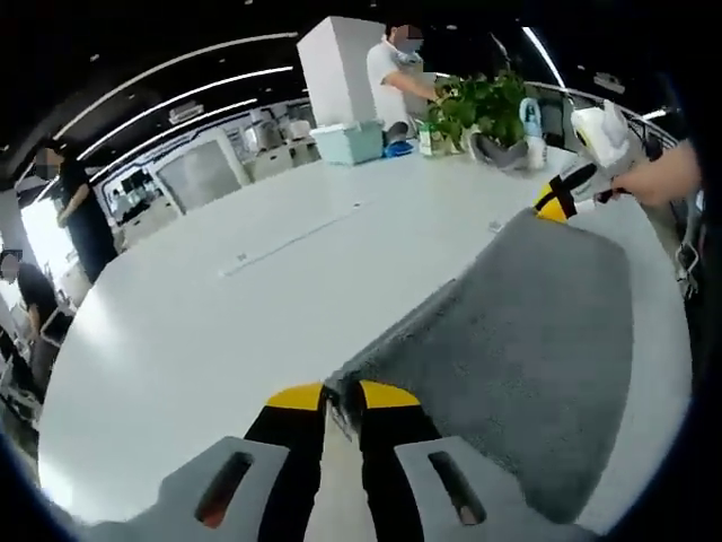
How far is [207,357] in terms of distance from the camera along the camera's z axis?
174 millimetres

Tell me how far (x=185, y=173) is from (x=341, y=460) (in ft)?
3.698

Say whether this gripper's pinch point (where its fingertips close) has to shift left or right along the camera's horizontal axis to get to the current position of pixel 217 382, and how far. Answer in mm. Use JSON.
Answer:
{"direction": "left", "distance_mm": 102}

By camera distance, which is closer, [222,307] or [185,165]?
[222,307]

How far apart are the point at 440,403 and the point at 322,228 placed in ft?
0.919

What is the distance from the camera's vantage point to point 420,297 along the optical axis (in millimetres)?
197

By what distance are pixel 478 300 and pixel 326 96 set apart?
3.737 meters

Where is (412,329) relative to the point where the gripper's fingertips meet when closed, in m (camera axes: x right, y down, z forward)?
(0.040, -0.018, 0.013)

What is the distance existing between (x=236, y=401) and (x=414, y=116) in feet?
4.767

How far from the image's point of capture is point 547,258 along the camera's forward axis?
0.585 ft

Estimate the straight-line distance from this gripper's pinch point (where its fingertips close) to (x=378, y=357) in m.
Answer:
0.019

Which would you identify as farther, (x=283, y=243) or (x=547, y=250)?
(x=283, y=243)

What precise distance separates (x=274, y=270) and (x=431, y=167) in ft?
1.587

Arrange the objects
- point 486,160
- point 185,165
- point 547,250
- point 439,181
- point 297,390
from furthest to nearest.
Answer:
point 185,165
point 486,160
point 439,181
point 547,250
point 297,390

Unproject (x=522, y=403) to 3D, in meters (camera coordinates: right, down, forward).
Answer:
(0.098, 0.073, 0.094)

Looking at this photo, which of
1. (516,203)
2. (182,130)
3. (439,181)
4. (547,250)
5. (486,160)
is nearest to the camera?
(547,250)

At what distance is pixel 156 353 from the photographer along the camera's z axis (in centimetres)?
18.0

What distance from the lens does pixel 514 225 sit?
23.8cm

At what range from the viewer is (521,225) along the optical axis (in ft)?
0.777

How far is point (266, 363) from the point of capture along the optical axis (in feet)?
0.543

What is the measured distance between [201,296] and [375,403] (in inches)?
10.11

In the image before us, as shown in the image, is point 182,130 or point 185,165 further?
point 182,130

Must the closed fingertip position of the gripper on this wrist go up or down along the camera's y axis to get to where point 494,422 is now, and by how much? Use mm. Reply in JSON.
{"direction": "down", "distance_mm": 28}

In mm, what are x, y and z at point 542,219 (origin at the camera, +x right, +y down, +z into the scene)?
(260, -75, 240)

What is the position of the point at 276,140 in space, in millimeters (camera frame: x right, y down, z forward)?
(-1027, -1881, 2871)

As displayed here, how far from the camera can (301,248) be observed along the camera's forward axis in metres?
0.298

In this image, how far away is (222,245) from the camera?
36.5 cm
